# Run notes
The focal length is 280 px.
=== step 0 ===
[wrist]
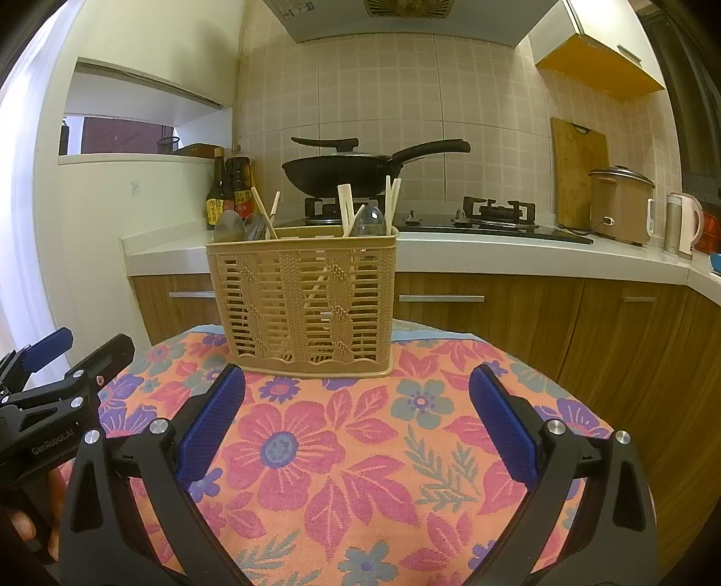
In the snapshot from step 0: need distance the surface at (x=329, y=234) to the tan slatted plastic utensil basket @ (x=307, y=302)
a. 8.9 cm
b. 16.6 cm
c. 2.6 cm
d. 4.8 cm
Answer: a. 8.9 cm
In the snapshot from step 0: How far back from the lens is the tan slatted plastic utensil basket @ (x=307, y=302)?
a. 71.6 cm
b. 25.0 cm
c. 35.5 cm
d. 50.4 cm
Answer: b. 25.0 cm
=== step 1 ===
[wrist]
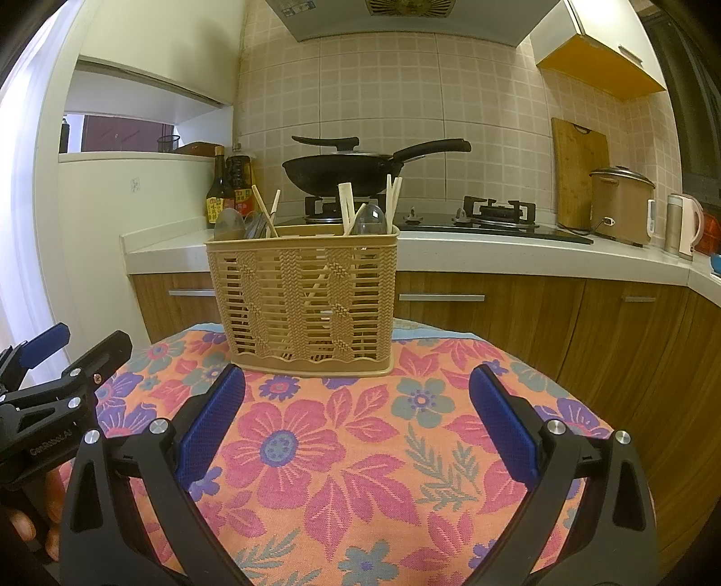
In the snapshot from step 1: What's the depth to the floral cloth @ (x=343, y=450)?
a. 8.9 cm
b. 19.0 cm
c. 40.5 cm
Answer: b. 19.0 cm
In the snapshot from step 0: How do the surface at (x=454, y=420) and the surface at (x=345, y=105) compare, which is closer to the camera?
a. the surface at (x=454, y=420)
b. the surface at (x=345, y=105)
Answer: a. the surface at (x=454, y=420)
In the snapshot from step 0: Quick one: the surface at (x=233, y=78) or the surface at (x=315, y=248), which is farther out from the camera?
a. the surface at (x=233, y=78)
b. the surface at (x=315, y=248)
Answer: a. the surface at (x=233, y=78)
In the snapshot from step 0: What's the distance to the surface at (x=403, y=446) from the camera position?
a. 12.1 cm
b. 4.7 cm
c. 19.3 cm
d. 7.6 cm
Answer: c. 19.3 cm
